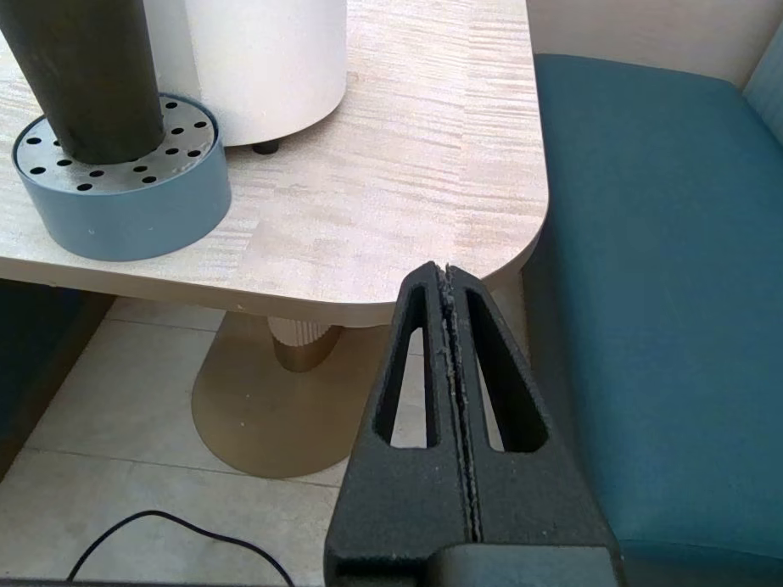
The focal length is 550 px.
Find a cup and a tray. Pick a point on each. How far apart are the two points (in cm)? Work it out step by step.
Cup: pixel (80, 76), depth ≈ 28.5 cm
Tray: pixel (121, 190), depth ≈ 30.5 cm
Gap in the image plane ≈ 5.7 cm
Depth gap = 30.5 - 28.5 = 2.0 cm
Straight-line distance = √(gap in the image plane² + depth gap²) = √(5.7² + 2.0²) = 6.0 cm
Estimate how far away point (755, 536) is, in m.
0.514
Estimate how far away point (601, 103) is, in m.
1.068
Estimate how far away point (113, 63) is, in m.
0.290
